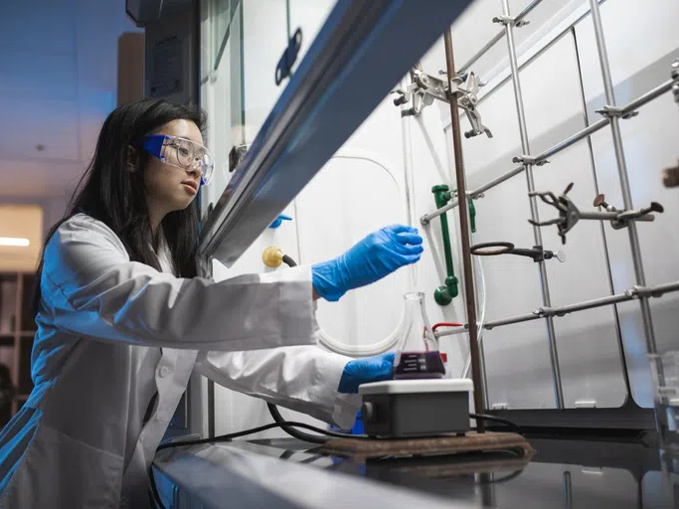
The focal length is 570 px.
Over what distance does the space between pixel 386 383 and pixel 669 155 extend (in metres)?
0.87

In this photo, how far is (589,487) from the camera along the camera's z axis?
58 centimetres

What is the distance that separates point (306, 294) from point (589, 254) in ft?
3.18

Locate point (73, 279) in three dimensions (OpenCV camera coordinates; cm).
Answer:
(-45, 4, 96)

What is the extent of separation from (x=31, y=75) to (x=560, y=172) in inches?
117

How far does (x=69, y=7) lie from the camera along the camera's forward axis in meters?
2.68

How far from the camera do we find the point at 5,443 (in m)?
1.21

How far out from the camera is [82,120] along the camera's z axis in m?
3.77

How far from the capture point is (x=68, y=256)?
97 cm

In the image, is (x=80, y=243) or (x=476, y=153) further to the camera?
(x=476, y=153)

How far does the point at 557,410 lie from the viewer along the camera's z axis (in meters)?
1.58

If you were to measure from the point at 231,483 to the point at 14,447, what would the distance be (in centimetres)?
70

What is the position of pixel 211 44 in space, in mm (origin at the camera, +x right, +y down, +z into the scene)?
(-376, -617, 1676)

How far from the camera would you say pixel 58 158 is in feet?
14.1

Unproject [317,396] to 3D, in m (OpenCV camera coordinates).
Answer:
(-0.05, 0.35, 1.43)

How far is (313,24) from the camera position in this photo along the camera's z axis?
2.19 ft

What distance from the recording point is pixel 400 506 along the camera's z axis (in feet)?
1.53

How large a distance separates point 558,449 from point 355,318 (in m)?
0.86

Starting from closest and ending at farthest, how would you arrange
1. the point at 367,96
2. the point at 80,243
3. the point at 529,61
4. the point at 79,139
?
the point at 367,96 < the point at 80,243 < the point at 529,61 < the point at 79,139

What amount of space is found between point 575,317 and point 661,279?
11.8 inches

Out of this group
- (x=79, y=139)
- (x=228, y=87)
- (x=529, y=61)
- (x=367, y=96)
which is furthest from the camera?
(x=79, y=139)

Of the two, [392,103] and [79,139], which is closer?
[392,103]

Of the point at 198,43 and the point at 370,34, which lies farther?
the point at 198,43
